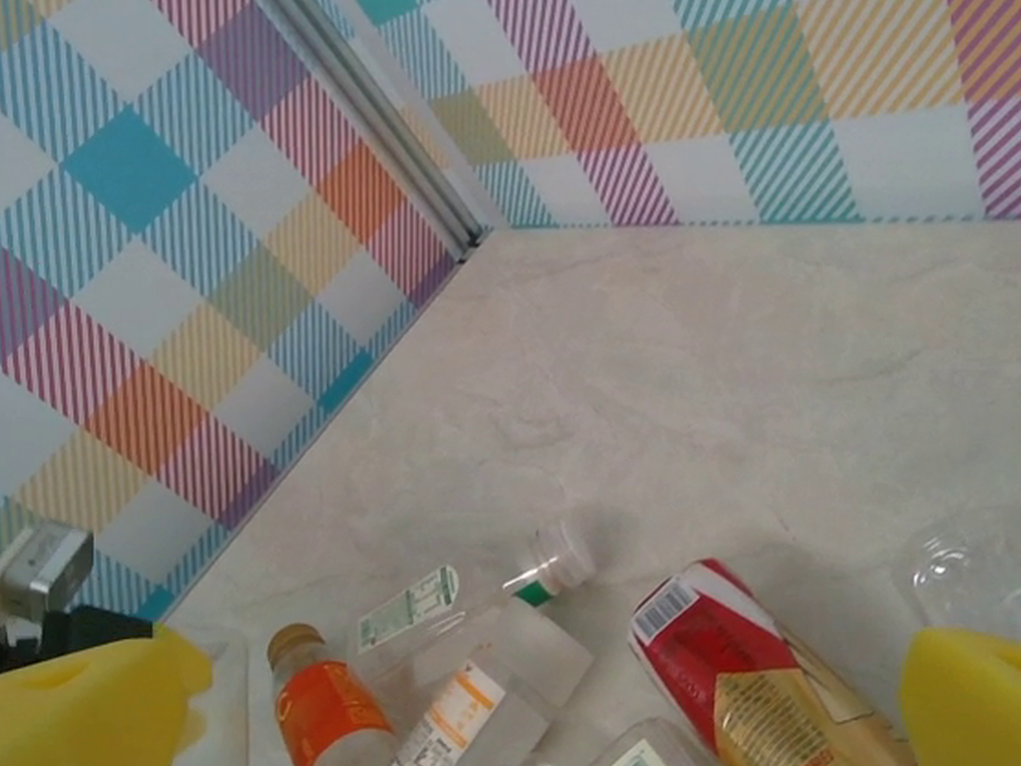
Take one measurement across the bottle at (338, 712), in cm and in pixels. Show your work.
Physical size ~ 5.6 cm
Endpoints: (283, 736), (372, 699)
Size in pixels = sqrt((372 - 283)**2 + (736 - 699)**2) = 96 px
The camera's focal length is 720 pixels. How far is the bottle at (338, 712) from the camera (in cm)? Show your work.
Distance = focal length * physical size / size in pixels = 720 * 5.6 / 96 = 42.0 cm
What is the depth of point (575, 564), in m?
0.429
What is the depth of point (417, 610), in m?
0.437
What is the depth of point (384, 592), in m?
0.553
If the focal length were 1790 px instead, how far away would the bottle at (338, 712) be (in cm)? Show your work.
Distance = focal length * physical size / size in pixels = 1790 * 5.6 / 96 = 104.4 cm
